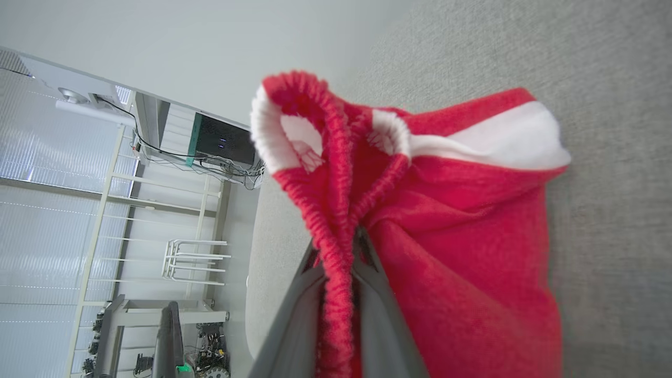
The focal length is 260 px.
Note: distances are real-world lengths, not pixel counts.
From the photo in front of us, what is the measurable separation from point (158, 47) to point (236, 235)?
1883 mm

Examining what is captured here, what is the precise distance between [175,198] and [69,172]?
2.874 feet

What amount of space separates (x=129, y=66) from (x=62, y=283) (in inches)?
95.48

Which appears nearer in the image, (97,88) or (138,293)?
(97,88)

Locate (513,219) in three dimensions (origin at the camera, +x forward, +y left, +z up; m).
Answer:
(0.129, -0.090, -0.005)

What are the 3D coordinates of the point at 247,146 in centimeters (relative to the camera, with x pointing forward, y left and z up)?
(209.2, 71.6, 51.3)

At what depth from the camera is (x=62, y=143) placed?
2223 millimetres

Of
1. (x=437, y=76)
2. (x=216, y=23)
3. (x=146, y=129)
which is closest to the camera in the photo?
(x=437, y=76)

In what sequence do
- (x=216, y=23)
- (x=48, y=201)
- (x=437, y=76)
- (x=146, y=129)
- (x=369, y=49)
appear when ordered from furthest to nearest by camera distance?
(x=48, y=201)
(x=146, y=129)
(x=216, y=23)
(x=369, y=49)
(x=437, y=76)

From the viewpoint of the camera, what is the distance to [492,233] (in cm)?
13.1

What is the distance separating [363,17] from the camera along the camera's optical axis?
1.986 feet

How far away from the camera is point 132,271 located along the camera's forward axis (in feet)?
7.87

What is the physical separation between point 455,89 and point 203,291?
2998mm

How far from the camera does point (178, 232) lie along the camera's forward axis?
262.6 cm

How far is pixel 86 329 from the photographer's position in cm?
215.3

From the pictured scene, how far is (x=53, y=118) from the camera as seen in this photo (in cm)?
219.3

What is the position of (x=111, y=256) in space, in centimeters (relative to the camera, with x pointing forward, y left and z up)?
(232.3, 206.9, -43.0)

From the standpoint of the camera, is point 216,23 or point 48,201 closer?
point 216,23

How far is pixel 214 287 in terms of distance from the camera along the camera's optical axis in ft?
8.68

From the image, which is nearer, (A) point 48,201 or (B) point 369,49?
(B) point 369,49

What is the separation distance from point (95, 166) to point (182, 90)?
7.172 feet

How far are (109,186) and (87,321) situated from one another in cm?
120.3

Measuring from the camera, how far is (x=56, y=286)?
2.13 m
